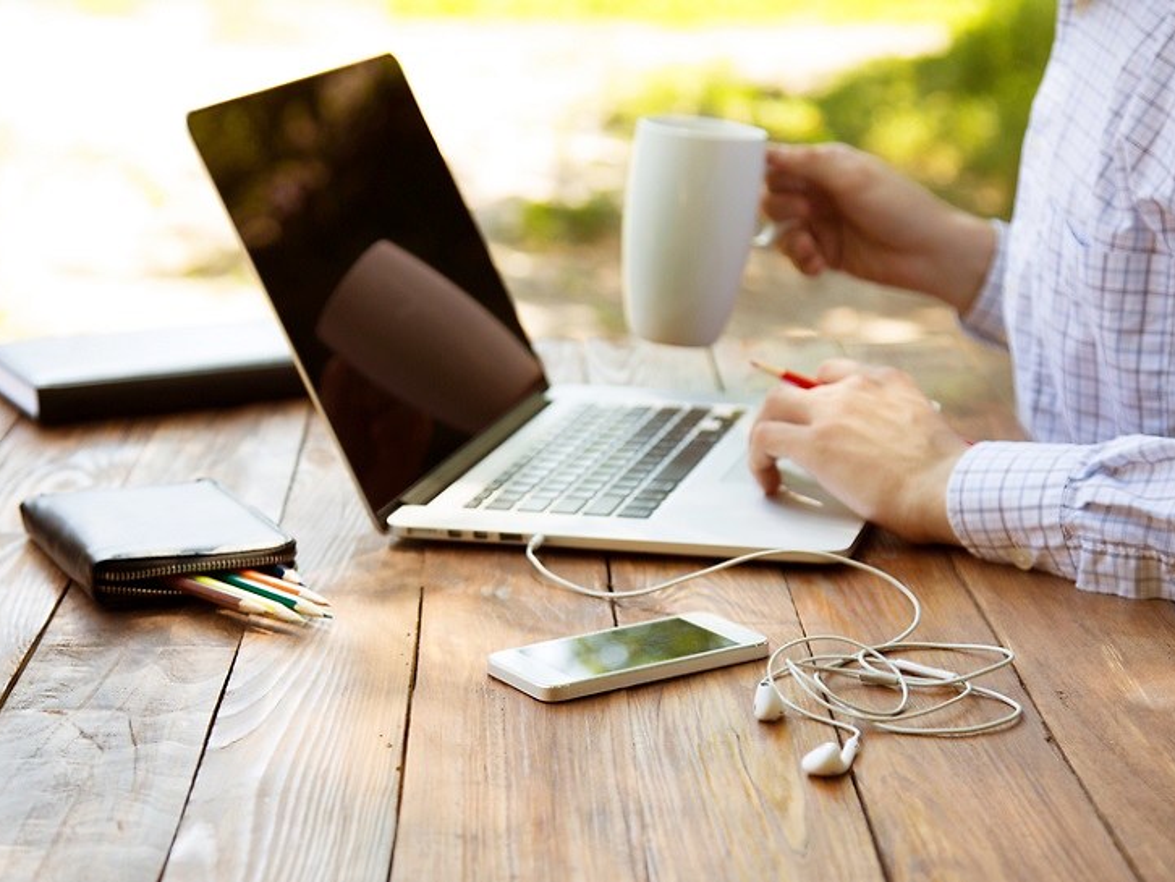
Does the smartphone at (625, 654) appear closer to the camera than the closed book at (139, 371) in this picture?
[1] Yes [2] No
Answer:
[1]
The spot at pixel (266, 656) from the tangled earphone cable at (847, 667), distance?
[1] 15 inches [2] 10 inches
Answer:
[2]
Compare the laptop at (465, 351) with the spot at pixel (266, 656): which one is closer to the camera?
[1] the laptop at (465, 351) [2] the spot at pixel (266, 656)
Answer:
[2]
Which is the closer of the two, the tangled earphone cable at (847, 667) or the laptop keyboard at (609, 460)?
[1] the tangled earphone cable [2] the laptop keyboard
Answer:
[1]
